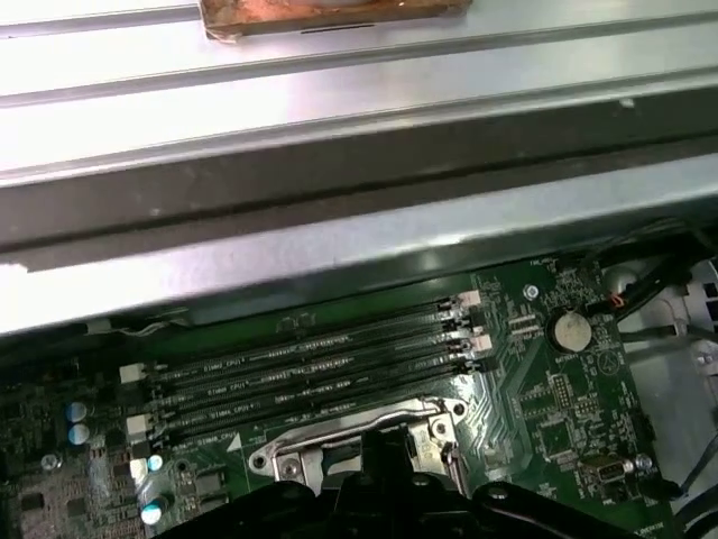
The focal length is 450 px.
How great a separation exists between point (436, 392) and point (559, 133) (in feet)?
0.531

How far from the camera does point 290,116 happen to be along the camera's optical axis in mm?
248

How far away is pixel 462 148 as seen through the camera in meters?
0.066

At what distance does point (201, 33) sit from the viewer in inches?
9.76

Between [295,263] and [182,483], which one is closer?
[295,263]

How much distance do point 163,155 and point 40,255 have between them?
0.659 ft

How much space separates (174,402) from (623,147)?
187 mm

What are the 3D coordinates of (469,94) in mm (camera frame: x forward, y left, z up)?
(267, -68, 109)

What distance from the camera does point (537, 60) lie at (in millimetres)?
278

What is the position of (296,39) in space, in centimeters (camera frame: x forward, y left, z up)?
(25.6, 3.5, 13.7)

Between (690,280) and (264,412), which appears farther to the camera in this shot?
(690,280)

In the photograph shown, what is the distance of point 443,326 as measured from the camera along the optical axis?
0.214 meters

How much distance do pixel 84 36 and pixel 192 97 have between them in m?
0.066

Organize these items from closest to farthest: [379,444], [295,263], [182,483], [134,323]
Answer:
[295,263] → [379,444] → [134,323] → [182,483]

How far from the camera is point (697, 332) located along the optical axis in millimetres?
250

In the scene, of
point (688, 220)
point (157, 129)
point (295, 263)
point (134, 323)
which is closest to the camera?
point (295, 263)

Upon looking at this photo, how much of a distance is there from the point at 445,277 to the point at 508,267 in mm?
36

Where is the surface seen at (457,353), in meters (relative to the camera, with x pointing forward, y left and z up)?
(0.212, -0.047, -0.037)

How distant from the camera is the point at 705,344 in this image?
0.250 m

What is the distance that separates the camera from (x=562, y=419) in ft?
0.722

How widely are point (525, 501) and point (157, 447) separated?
0.146 meters

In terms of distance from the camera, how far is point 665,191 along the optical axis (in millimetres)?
72

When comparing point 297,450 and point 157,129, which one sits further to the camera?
point 157,129
